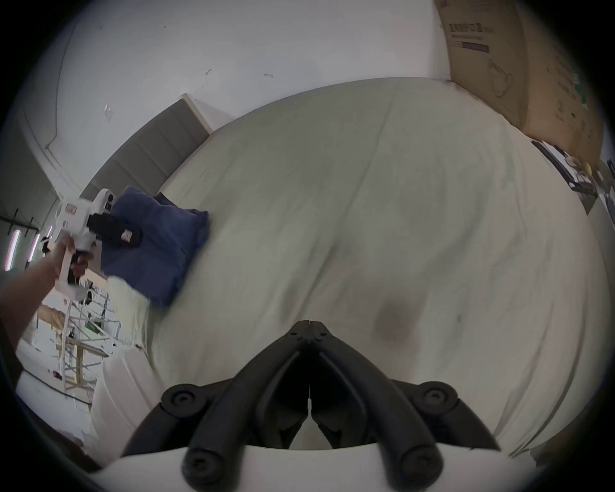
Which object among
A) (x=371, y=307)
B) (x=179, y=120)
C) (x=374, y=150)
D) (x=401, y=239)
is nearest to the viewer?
(x=371, y=307)

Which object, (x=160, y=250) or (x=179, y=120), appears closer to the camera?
(x=160, y=250)

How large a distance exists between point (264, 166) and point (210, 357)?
336 millimetres

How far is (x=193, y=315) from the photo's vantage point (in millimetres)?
203

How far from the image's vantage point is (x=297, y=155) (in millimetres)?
314

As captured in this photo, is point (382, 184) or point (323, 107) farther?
point (323, 107)

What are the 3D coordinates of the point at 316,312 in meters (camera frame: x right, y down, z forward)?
(0.008, 0.060, 0.159)

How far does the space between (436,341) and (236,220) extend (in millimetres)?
293

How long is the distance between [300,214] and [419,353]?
19.4cm

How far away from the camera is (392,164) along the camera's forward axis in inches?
8.73

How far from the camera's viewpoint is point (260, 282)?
7.64 inches

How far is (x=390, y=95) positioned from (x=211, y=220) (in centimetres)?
58.8

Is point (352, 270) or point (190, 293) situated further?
point (190, 293)

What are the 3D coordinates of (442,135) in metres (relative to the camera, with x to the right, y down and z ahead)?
(0.238, -0.196, 0.225)

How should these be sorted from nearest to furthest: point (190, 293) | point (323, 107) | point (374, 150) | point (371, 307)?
point (371, 307) → point (190, 293) → point (374, 150) → point (323, 107)

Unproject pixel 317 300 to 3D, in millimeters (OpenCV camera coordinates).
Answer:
(9, 50, 164)

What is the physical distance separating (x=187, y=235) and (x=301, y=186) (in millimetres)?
199

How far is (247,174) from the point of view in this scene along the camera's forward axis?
34.2 centimetres

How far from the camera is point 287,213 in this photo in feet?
0.769

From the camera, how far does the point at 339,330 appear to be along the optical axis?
0.471ft

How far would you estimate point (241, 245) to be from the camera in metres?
0.235

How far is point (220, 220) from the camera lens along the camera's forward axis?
0.948ft

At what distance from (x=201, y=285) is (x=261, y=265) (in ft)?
0.337
